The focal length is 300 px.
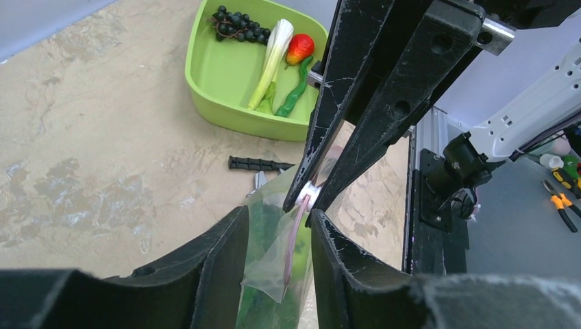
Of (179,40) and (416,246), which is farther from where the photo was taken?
(179,40)

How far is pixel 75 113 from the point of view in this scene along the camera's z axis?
435 mm

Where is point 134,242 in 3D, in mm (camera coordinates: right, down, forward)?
(-201, 97, 369)

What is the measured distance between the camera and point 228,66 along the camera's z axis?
0.611 metres

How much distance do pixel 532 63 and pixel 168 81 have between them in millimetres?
787

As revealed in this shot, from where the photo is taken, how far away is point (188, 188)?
1.426 ft

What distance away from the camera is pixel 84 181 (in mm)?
387

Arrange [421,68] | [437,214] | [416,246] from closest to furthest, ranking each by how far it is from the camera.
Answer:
[421,68], [416,246], [437,214]

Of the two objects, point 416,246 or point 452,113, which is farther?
point 452,113

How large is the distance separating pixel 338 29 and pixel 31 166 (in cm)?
43.4

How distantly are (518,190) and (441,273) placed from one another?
400mm

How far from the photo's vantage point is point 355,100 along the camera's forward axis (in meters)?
0.158

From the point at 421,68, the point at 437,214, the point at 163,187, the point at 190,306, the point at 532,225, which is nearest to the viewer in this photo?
the point at 190,306

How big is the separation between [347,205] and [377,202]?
2.71 inches

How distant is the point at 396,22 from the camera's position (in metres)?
0.135

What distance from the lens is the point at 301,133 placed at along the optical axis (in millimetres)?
522

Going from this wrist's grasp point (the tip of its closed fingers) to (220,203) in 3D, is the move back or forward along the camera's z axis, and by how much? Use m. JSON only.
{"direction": "forward", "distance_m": 0.291}

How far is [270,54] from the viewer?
0.609 m

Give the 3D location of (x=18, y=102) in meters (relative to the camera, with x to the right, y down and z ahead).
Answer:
(-0.391, -0.090, 0.414)

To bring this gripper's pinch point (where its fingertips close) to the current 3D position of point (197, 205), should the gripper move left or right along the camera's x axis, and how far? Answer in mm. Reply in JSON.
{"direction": "left", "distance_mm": 132}

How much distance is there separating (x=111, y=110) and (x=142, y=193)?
6.13 inches

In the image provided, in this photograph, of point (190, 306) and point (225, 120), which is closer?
point (190, 306)

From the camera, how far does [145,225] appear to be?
385 millimetres

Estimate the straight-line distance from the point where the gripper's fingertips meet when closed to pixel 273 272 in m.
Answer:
0.038

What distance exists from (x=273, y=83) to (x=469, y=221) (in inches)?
19.27

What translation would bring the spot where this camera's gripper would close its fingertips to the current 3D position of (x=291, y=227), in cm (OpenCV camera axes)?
(0.6, 0.8, 1.0)

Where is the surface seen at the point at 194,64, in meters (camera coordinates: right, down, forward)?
(-0.172, -0.175, 0.505)
